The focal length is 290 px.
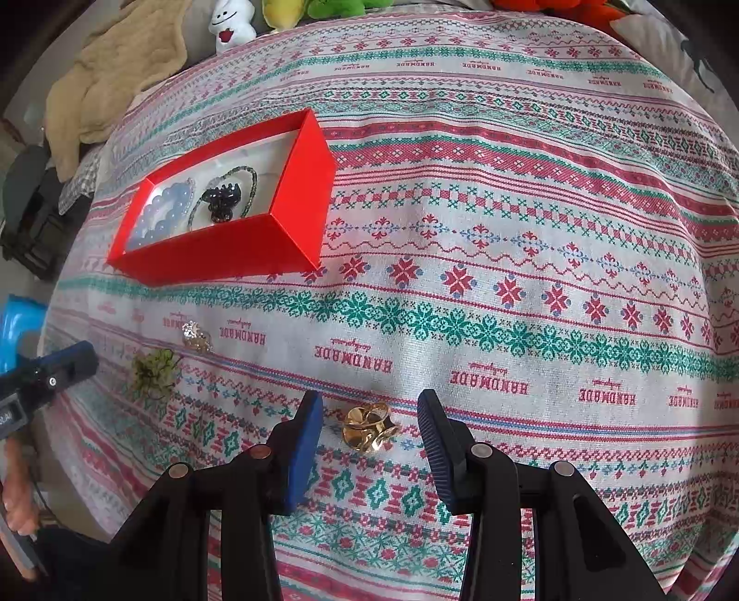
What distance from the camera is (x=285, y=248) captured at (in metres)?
0.14

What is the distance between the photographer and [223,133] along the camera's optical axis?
0.719 ft

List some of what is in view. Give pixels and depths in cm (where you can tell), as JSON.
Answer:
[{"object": "patterned cloth", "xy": [508, 230], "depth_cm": 14.1}, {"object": "white plush", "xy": [230, 23]}, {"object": "red box", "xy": [221, 254], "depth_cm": 14.5}, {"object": "beige cloth", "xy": [115, 69]}]

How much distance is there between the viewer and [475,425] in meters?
0.12

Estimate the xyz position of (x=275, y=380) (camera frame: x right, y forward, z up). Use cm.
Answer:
(-5.2, 14.6, -3.0)

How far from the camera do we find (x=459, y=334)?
0.444ft

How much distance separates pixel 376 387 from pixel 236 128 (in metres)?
0.28

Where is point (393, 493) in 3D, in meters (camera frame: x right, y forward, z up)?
(0.011, 0.119, -0.080)

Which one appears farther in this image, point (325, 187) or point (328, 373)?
point (325, 187)

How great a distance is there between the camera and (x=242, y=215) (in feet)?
0.47

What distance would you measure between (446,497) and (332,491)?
0.07 meters

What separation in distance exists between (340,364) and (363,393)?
0.02 metres

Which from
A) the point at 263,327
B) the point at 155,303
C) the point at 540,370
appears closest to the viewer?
the point at 540,370

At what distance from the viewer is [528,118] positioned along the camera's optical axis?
163mm

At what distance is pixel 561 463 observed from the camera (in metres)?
0.07

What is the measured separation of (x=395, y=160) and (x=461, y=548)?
0.23 meters

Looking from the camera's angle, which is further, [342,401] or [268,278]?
[268,278]

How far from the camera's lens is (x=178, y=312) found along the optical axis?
176 millimetres
